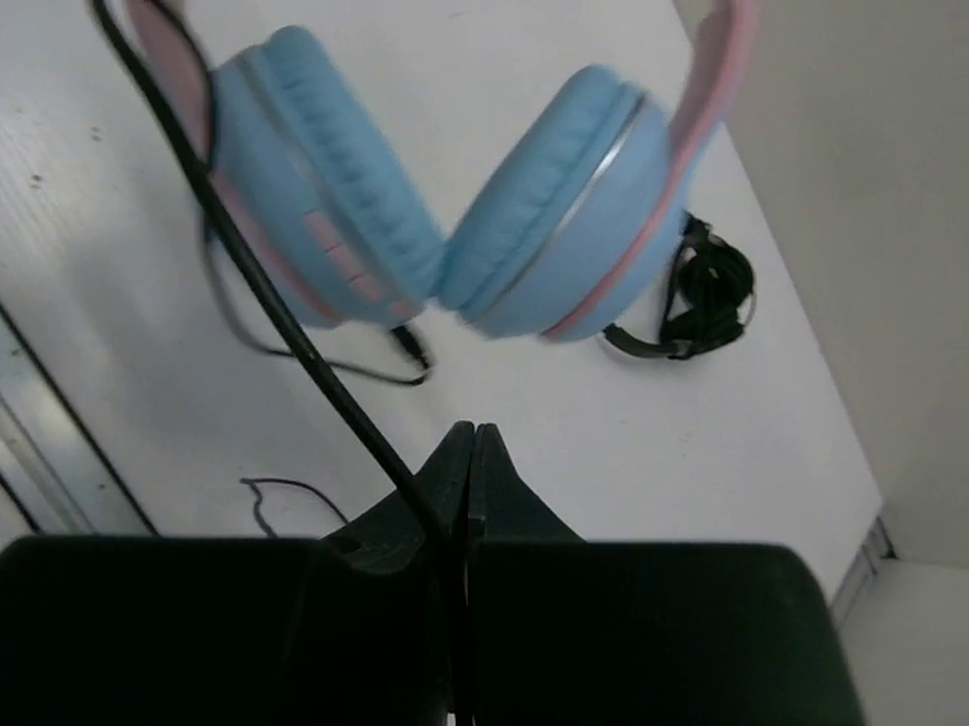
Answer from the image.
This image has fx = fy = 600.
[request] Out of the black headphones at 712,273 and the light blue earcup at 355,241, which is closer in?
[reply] The light blue earcup
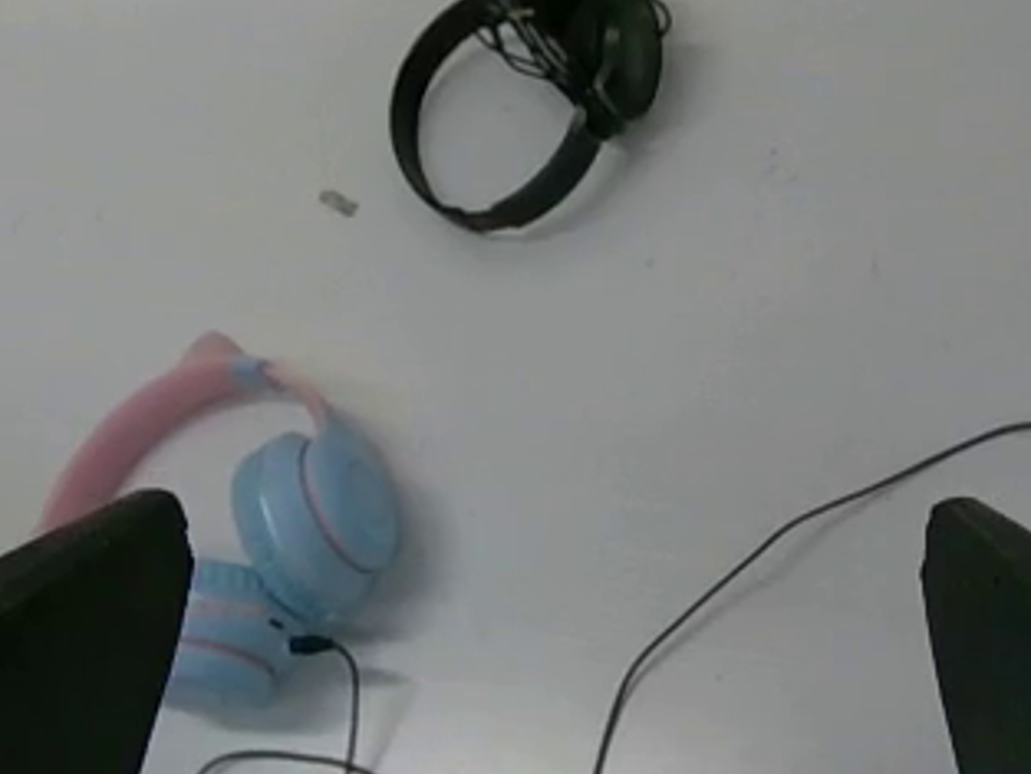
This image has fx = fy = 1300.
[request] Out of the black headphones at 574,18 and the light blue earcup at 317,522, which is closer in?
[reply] The light blue earcup
